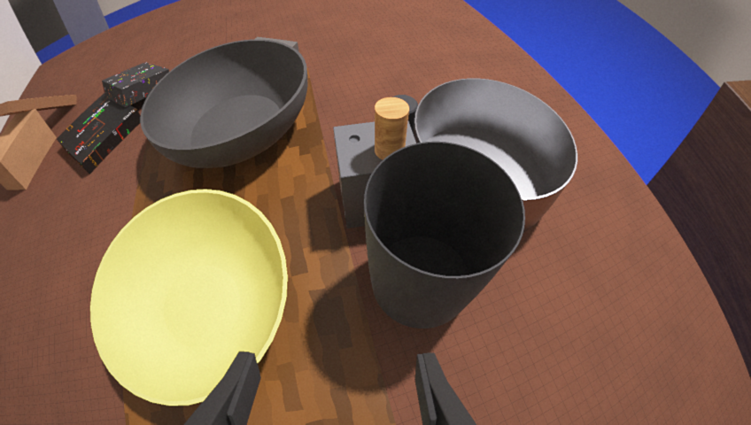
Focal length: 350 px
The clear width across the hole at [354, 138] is 0.4 in.
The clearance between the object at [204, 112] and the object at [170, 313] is 1.4 in.
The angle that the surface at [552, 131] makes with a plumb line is 1 degree.
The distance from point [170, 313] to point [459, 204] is 10.2 in.
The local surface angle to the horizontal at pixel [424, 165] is 89 degrees.
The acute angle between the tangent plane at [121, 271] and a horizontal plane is 56 degrees.
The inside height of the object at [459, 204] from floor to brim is 4.5 in.
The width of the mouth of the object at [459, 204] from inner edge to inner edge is 3.5 in.
